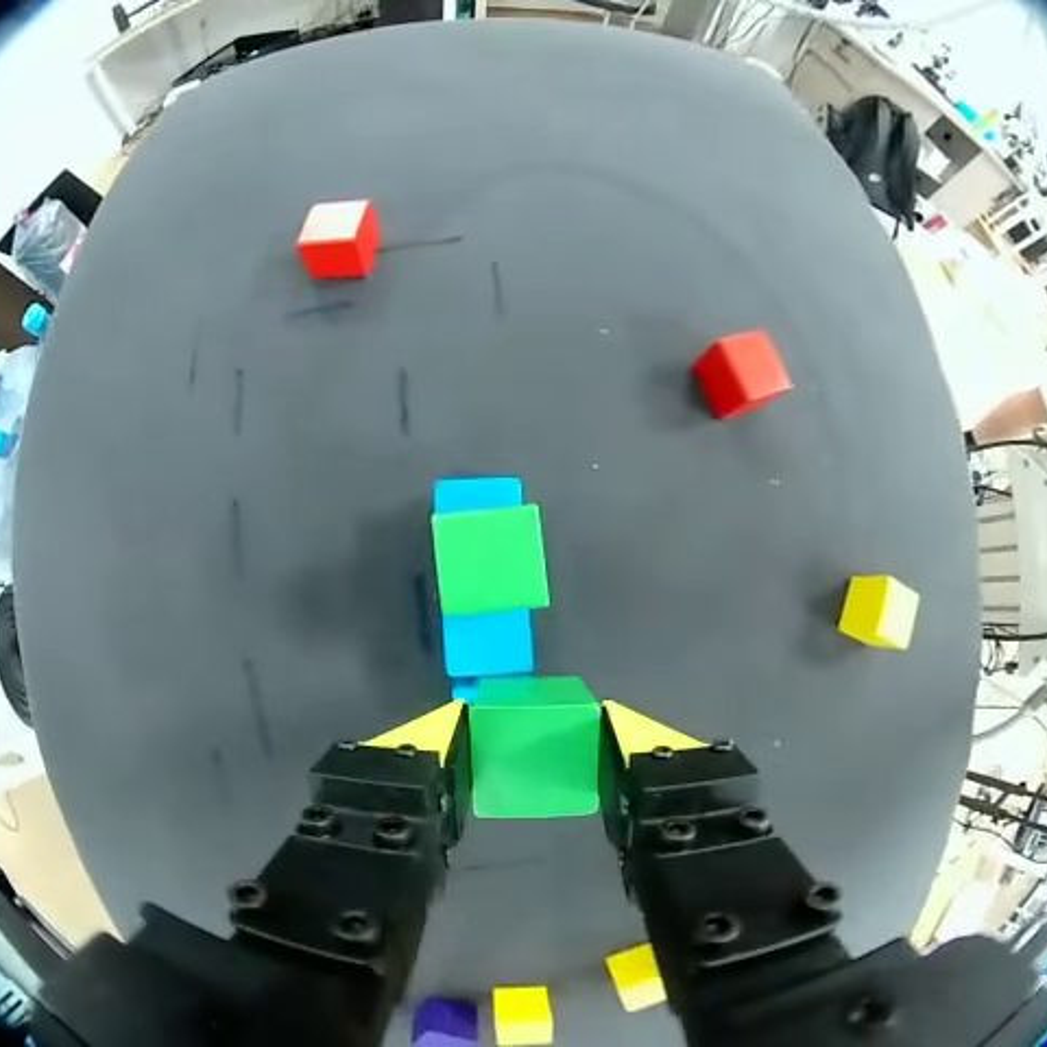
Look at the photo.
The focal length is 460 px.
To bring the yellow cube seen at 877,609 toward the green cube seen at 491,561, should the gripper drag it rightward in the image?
no

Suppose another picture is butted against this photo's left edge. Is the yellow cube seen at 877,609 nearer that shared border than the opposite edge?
no

